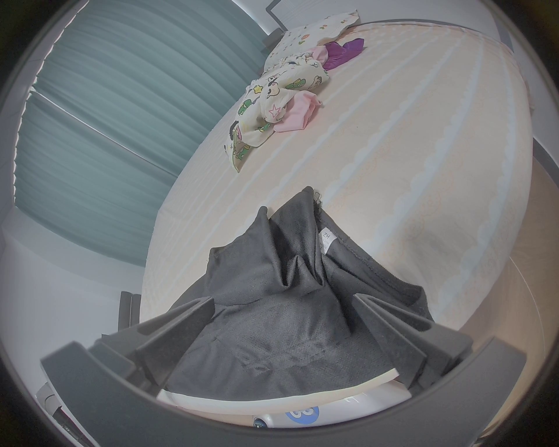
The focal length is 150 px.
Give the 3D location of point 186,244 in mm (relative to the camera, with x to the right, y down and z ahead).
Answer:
(-264, 59, 387)

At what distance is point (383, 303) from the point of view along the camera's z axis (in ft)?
0.226

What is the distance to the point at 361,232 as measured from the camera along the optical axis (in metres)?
0.131

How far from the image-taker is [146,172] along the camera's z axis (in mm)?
1198

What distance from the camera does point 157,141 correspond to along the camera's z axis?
108.1cm

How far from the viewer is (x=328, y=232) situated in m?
0.148

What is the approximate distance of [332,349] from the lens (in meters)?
0.096

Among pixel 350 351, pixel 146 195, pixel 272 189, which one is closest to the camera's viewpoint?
pixel 350 351

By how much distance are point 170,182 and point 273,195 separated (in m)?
1.688

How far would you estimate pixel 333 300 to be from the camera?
0.373ft

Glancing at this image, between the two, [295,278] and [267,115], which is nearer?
[295,278]

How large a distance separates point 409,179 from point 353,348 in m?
0.158

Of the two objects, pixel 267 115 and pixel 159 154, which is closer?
pixel 267 115

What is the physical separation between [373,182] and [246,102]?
0.333 meters

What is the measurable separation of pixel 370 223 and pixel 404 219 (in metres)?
0.032

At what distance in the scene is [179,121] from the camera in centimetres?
107.9

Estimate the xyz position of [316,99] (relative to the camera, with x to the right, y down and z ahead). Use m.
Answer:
(0.068, -0.225, 0.220)

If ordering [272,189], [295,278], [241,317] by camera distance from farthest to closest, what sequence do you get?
[272,189] → [241,317] → [295,278]

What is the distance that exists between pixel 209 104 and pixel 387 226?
1.667 m

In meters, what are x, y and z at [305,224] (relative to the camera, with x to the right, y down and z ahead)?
(0.028, 0.000, 0.154)

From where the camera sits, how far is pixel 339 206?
0.156 meters

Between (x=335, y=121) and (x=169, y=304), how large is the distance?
58.3cm

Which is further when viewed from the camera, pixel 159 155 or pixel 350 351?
pixel 159 155
